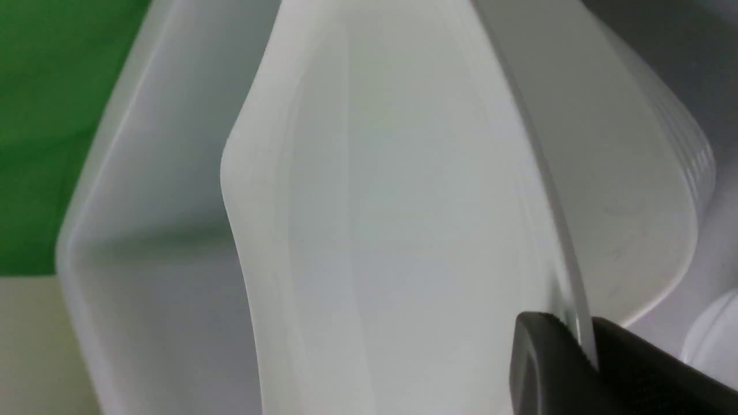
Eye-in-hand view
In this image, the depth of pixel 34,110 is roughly 33.4cm.
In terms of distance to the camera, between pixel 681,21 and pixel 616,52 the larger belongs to pixel 681,21.
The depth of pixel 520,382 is 11.2cm.
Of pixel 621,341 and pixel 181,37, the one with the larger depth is pixel 181,37.
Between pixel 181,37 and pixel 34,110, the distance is 11.0cm.
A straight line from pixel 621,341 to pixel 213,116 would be 32.8cm long.
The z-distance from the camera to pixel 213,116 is 37.1cm.
